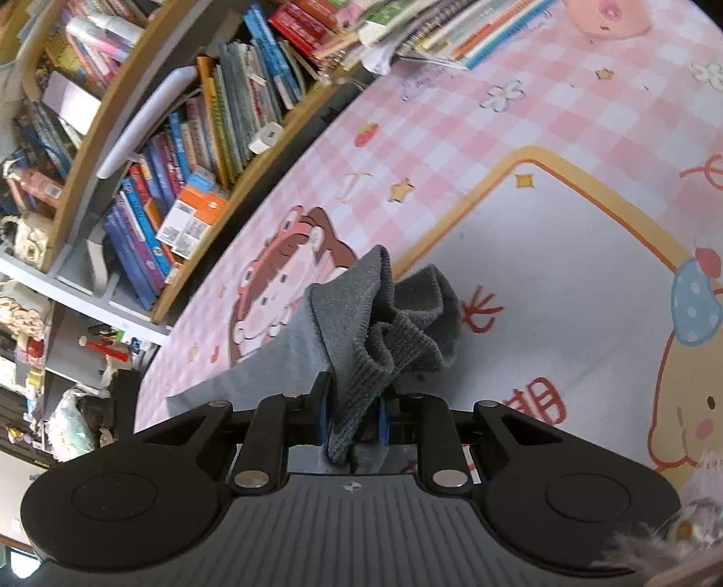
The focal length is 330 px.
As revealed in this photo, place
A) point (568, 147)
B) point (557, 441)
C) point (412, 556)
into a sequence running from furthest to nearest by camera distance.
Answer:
point (568, 147)
point (557, 441)
point (412, 556)

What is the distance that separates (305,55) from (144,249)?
1.598 feet

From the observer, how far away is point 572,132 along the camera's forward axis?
165 mm

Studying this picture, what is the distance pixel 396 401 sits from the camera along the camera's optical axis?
0.099 metres

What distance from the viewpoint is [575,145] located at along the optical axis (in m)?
0.161

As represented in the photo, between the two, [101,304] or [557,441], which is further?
[101,304]

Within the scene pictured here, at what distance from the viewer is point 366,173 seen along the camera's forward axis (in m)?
0.322

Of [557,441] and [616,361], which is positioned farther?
[616,361]

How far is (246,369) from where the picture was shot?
0.287 meters

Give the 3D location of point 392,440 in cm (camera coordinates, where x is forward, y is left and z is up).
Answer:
(9.0, -1.2, -4.0)

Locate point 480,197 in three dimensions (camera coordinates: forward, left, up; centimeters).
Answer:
(20.6, -8.8, 6.9)

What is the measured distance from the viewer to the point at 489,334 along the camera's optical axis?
167 millimetres

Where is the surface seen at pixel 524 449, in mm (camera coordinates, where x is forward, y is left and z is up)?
(61, -38, -33)

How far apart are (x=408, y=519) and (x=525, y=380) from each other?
121 mm

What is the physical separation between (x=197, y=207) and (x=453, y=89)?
0.446m

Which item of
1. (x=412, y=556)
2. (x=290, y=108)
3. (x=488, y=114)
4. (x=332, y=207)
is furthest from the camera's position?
(x=290, y=108)

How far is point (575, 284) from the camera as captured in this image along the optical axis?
0.140 metres

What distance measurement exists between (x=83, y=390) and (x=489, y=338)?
1083 mm

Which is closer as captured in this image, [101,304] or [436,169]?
[436,169]

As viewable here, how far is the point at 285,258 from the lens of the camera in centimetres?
37.0

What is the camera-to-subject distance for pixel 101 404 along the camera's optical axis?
0.647 metres

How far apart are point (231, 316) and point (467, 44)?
42.8 centimetres

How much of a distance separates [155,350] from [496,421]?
0.896 m
